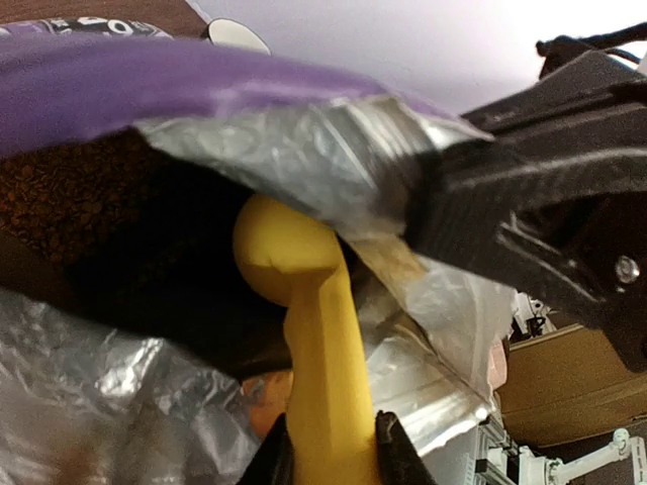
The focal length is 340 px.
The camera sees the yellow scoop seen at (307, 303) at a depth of 10.7cm.
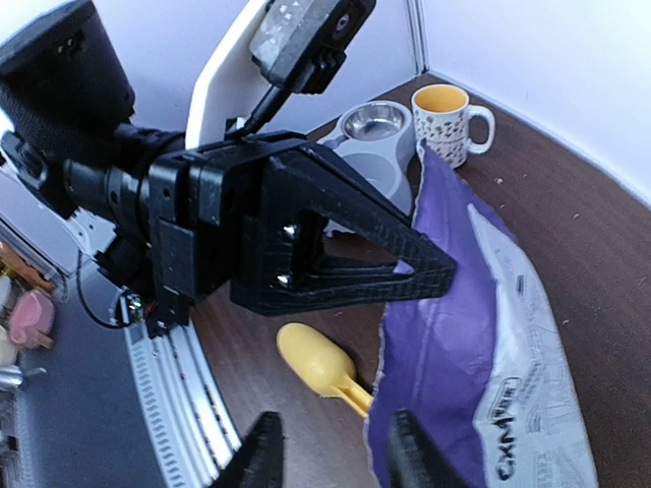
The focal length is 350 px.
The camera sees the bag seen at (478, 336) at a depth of 12.6cm.
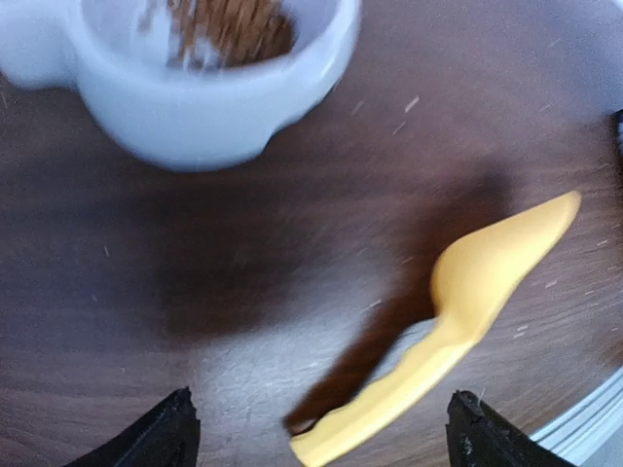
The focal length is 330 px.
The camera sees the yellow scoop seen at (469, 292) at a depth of 16.2cm.
